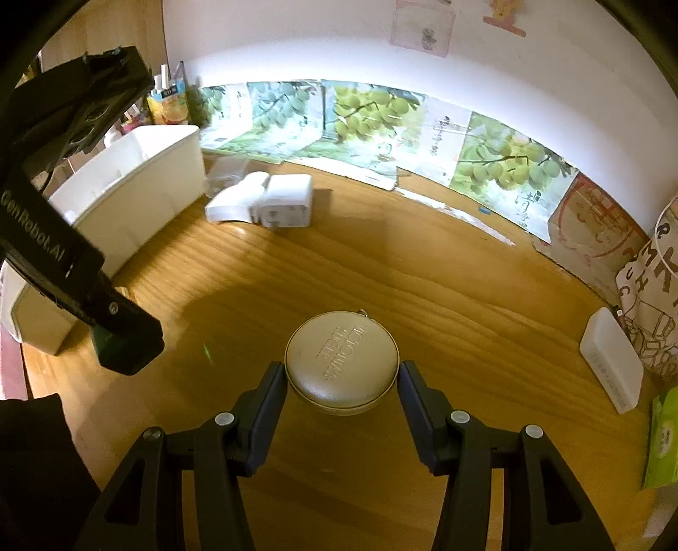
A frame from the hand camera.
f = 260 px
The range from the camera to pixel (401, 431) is 14.8 centimeters.
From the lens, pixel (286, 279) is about 20.6 centimeters away.
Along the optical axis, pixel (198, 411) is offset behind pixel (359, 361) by 3.7 centimeters.
